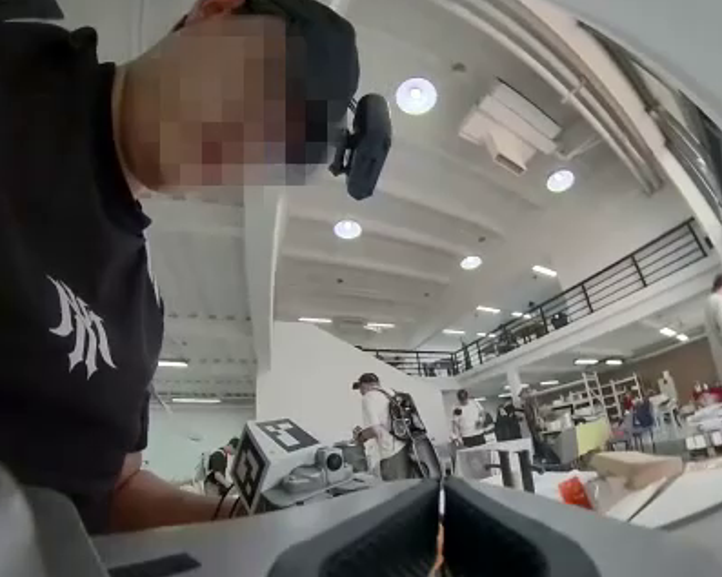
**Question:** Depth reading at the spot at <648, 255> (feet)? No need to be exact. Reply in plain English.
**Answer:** About 11 ft from the camera.

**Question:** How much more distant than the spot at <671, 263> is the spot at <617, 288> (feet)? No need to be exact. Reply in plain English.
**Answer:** It's 3 ft deeper.

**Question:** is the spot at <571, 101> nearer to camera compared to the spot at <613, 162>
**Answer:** Yes.

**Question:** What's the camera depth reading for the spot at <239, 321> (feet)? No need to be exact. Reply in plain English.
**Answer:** Close to 12 ft.

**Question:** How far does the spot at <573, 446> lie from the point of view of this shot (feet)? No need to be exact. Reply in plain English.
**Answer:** 7 ft or so.

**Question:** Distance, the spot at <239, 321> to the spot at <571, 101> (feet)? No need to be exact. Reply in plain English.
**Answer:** Around 17 ft.

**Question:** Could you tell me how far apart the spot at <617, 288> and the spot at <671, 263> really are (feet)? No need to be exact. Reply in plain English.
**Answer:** The distance is about 4 ft.

